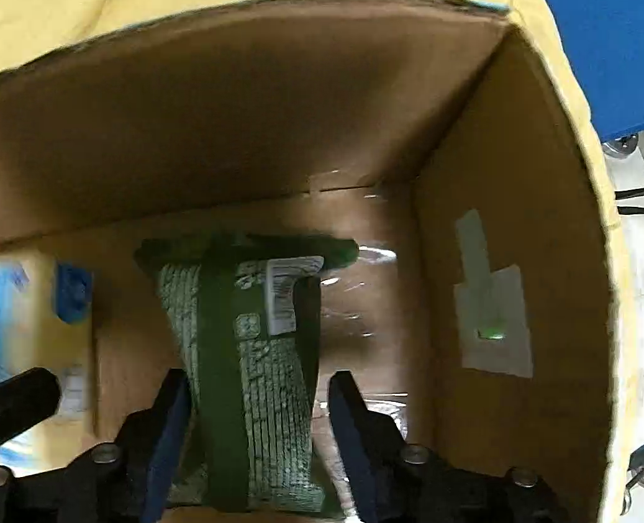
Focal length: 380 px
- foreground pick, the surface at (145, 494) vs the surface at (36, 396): surface at (145, 494)
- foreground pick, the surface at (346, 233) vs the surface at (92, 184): surface at (92, 184)
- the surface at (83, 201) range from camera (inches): 5.1
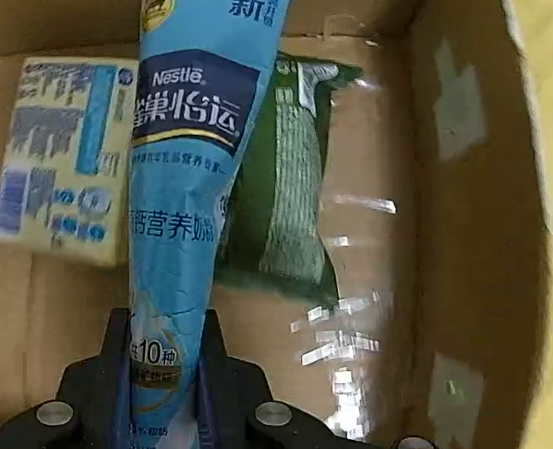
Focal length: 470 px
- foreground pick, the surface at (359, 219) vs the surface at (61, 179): surface at (61, 179)
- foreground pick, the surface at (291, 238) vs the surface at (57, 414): surface at (57, 414)
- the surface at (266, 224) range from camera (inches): 6.9
